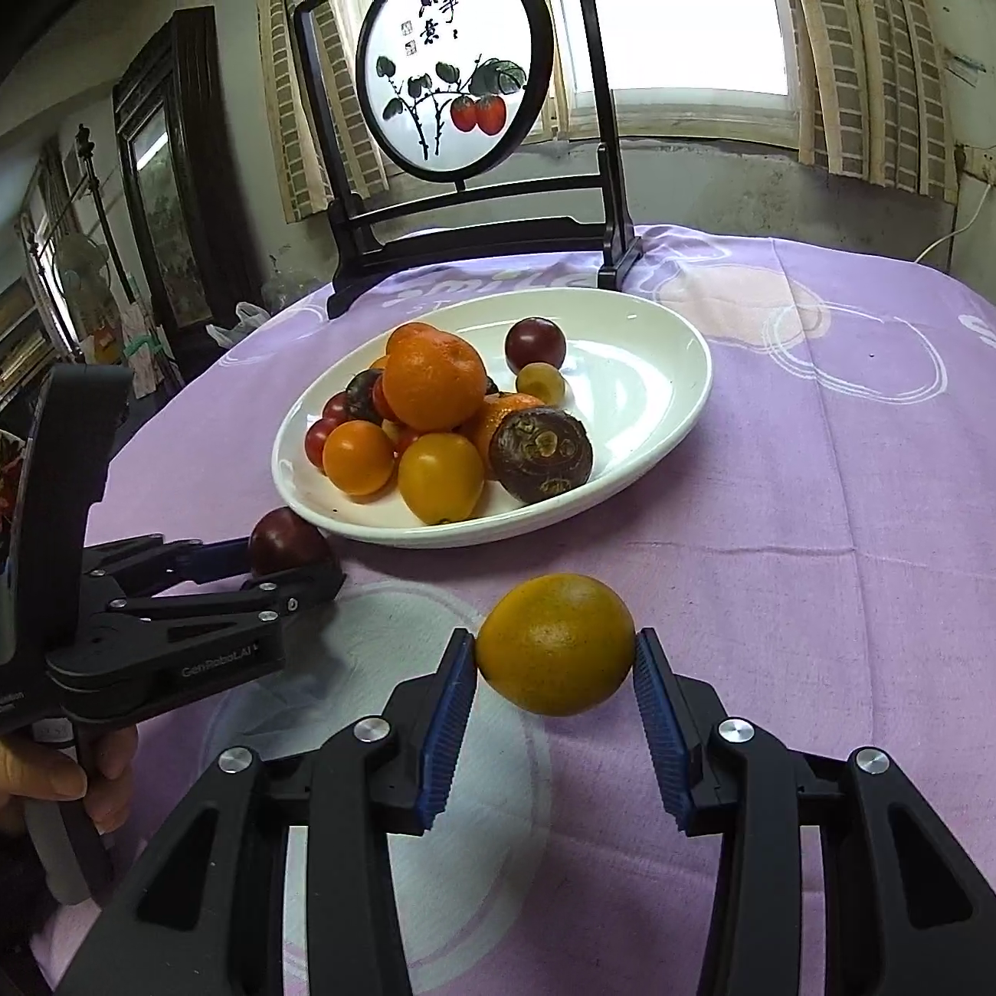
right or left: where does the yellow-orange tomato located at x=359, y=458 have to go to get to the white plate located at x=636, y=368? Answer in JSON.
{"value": "right"}
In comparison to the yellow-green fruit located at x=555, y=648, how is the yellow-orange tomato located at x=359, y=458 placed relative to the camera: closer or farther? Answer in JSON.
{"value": "farther"}
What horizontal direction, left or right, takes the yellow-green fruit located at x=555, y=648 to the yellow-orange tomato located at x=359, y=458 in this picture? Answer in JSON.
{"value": "left"}
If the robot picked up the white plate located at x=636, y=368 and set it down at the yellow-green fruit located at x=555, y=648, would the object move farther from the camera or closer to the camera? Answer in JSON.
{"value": "closer"}
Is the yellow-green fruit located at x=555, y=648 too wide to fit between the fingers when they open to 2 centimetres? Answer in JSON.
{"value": true}
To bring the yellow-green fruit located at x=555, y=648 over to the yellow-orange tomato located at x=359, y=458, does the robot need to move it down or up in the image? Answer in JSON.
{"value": "up"}
